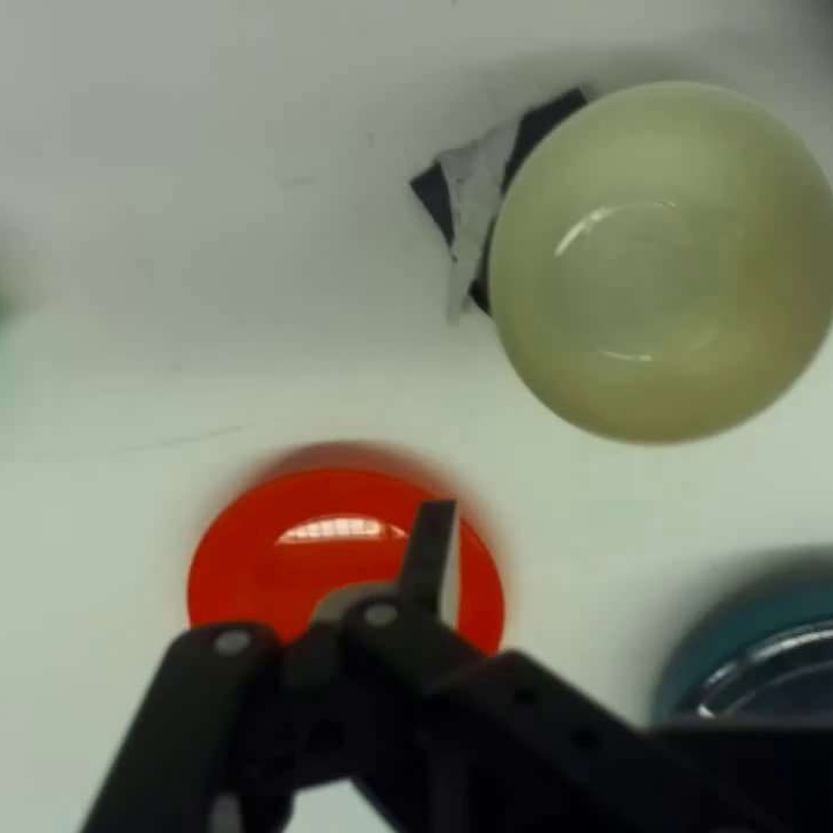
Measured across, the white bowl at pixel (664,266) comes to 8.6 cm.
